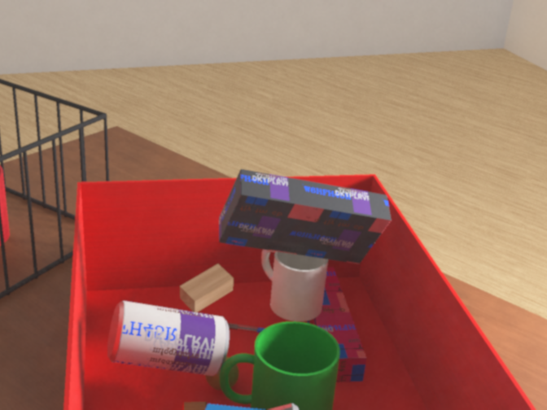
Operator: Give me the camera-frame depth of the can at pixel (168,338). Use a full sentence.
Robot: Measured from the camera, the can at pixel (168,338) is 82 cm away.
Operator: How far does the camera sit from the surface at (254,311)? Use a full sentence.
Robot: The surface at (254,311) lies at roughly 106 cm from the camera.
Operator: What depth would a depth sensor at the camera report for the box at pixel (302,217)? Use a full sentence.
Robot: Relative to the camera, the box at pixel (302,217) sits at a depth of 91 cm.
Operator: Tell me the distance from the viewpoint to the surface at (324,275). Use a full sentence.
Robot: Relative to the camera, the surface at (324,275) sits at a depth of 97 cm.
